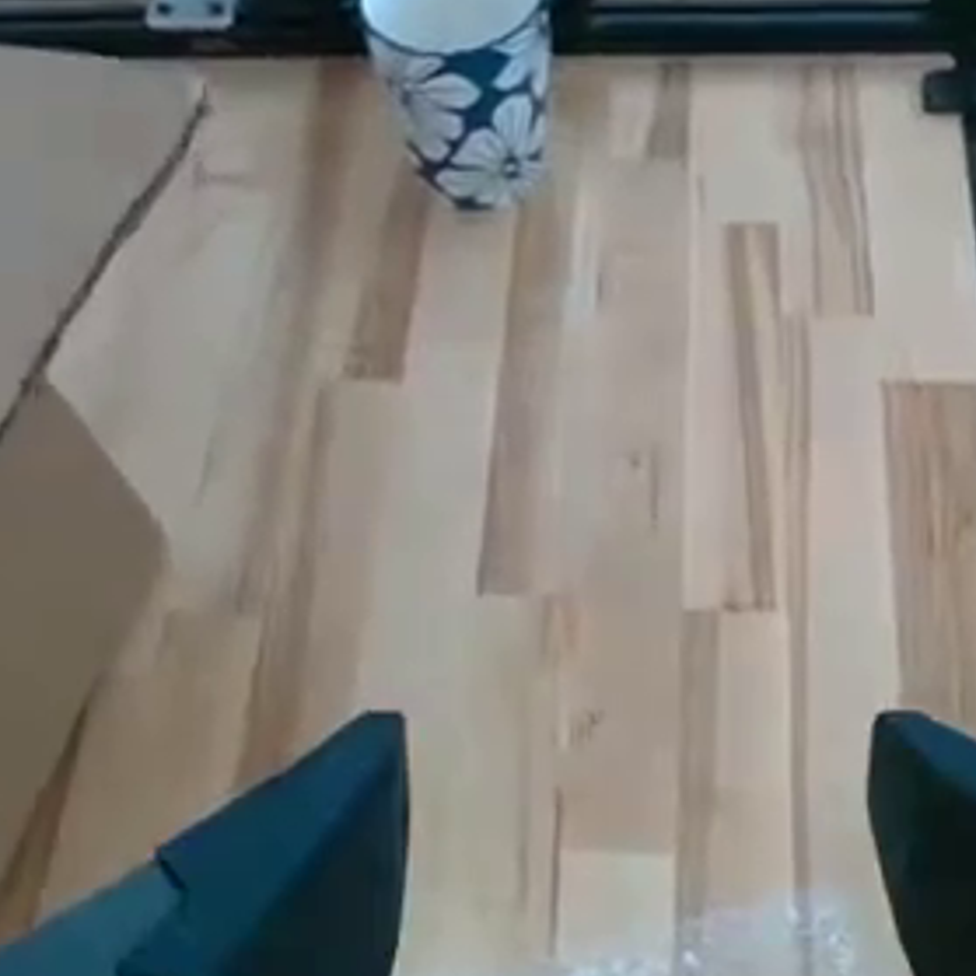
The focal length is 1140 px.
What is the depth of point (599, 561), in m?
0.488
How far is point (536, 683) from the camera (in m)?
0.466
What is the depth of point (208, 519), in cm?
51.1
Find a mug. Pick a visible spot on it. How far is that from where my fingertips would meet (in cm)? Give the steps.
Where the fingertips would meet: at (652, 774), depth ≈ 11.0 cm
Mug: at (481, 54), depth ≈ 48.0 cm
Ahead = object depth - fingertip depth = 48.0 - 11.0 = 37.0 cm
Right of the fingertips ≈ -3.8 cm
Down from the fingertips ≈ -24.1 cm
Distance = √(ahead² + right² + down²) = √(37.0² + (-3.8)² + (-24.1)²) = 44.3 cm
